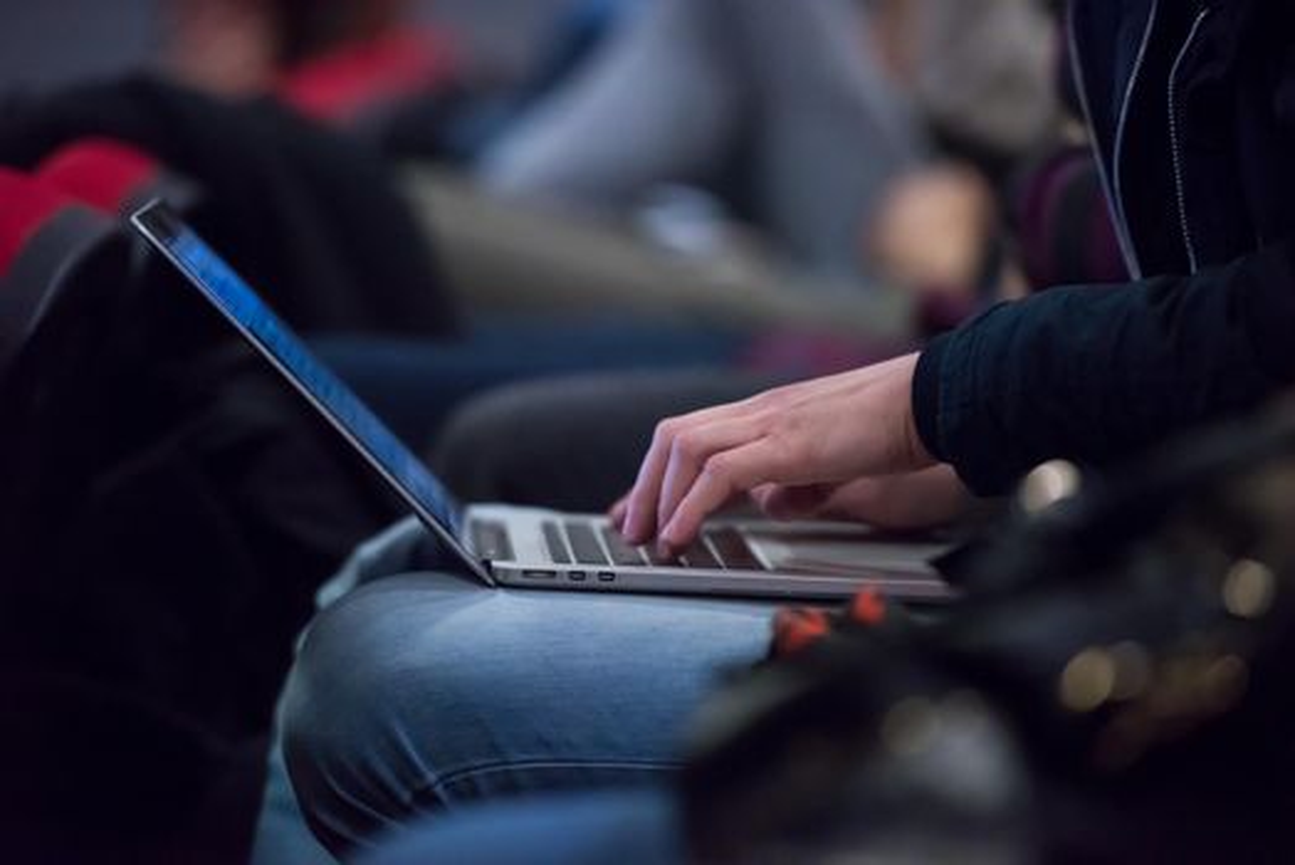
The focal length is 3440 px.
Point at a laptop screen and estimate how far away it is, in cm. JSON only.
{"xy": [305, 371], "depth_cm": 159.2}
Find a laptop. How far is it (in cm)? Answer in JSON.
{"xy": [547, 530], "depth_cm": 169.9}
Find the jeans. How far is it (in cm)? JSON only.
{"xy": [488, 690], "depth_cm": 146.5}
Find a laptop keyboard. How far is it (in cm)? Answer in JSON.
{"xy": [616, 547], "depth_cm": 163.9}
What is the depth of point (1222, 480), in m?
1.224
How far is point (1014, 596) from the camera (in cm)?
123.0
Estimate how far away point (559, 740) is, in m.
1.463
